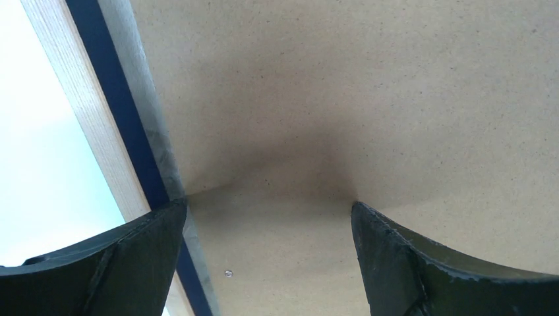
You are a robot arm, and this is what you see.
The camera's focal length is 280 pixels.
Please report the distance between the lens and the spot at <400, 255>. Use centimetres. Round it. Write numbers in words. Nine centimetres
please estimate depth for the spot at <455, 18>
Use centimetres. Round it. Write numbers in words. Eleven centimetres
How far is the spot at <254, 85> from me, looking through this camera in centimetres? Round it. Write numbers in words. Twelve centimetres
Estimate the distance that separates the spot at <455, 18> and the spot at <400, 255>. Use centimetres. Round it. Write numbers in words. Ten centimetres
